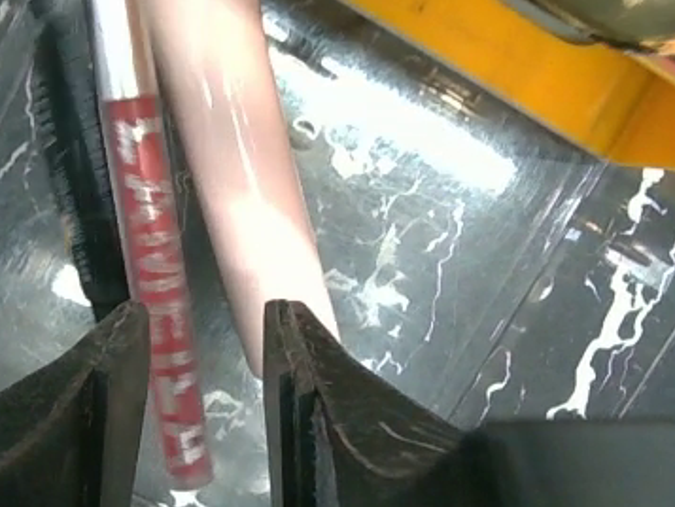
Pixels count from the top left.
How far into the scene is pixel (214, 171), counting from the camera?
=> Somewhere near 17.0 cm.
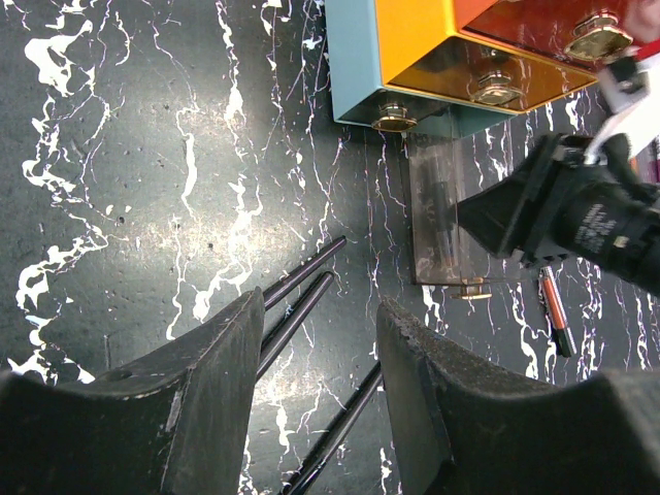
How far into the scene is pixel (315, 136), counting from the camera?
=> Somewhere near 35.7 cm.
